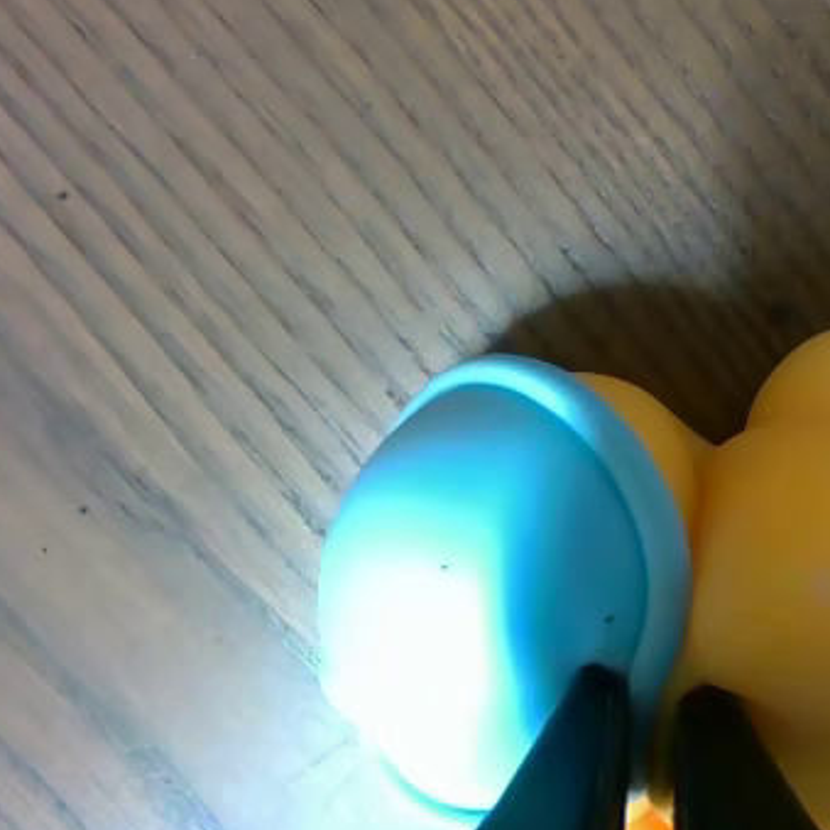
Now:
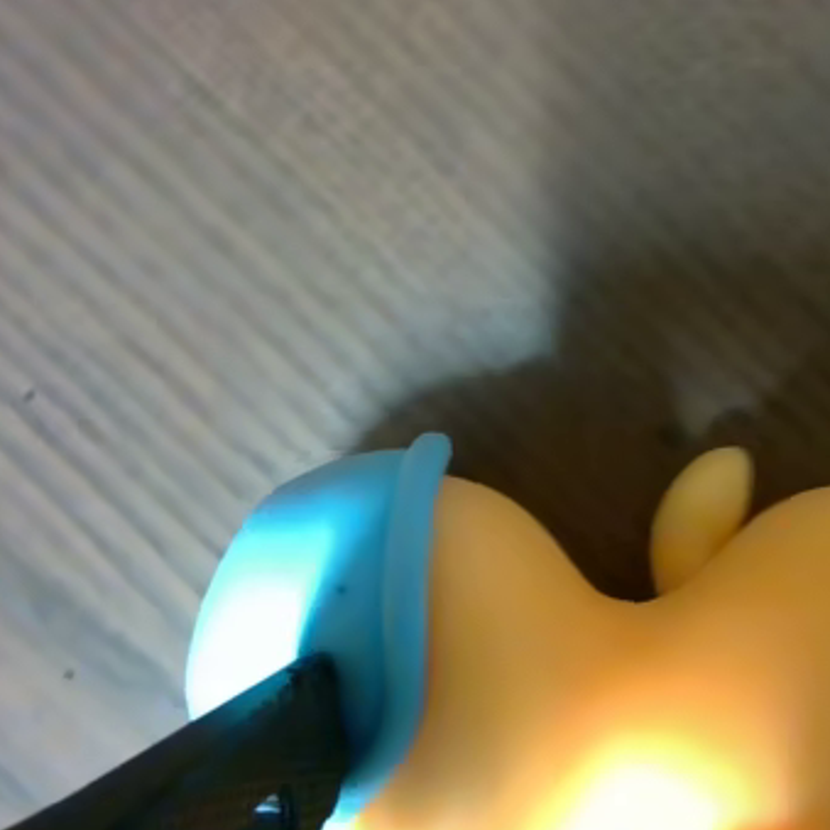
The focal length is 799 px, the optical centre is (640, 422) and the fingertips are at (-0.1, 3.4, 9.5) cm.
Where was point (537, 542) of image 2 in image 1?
[662, 418]
